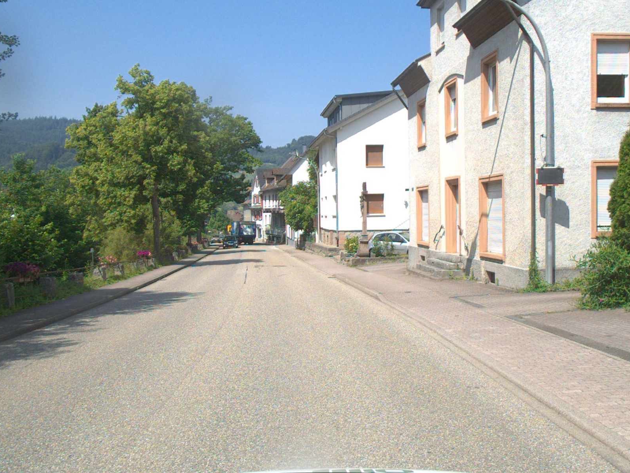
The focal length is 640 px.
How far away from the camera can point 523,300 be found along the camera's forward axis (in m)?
13.3

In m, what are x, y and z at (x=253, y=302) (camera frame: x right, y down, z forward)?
(-1.44, 1.48, 15.01)

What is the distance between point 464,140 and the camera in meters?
20.0

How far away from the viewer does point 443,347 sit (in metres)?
8.94

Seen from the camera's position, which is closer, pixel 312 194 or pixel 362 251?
pixel 362 251

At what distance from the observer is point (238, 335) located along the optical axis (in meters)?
10.0

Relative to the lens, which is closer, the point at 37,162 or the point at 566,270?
the point at 566,270

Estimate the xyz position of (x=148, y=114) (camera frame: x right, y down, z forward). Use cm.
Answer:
(-903, -628, 3463)

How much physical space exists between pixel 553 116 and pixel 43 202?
1876 inches

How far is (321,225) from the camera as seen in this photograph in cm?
4998

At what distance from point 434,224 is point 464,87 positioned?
5.33 m

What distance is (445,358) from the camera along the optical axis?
8.05 m

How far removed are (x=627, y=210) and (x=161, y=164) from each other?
30236 mm

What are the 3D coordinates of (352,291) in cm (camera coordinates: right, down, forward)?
(107, 149, 1827)

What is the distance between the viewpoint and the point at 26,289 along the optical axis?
17882mm

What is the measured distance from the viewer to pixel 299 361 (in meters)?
7.93

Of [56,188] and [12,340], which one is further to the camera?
[56,188]

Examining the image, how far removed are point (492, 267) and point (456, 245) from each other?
411 cm

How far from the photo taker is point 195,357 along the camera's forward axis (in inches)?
323

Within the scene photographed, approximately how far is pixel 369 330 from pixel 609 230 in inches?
204

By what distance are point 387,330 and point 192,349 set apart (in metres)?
3.33

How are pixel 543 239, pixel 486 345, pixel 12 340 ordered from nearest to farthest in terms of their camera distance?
pixel 486 345
pixel 12 340
pixel 543 239

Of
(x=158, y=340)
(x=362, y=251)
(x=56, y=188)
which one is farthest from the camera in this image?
(x=56, y=188)
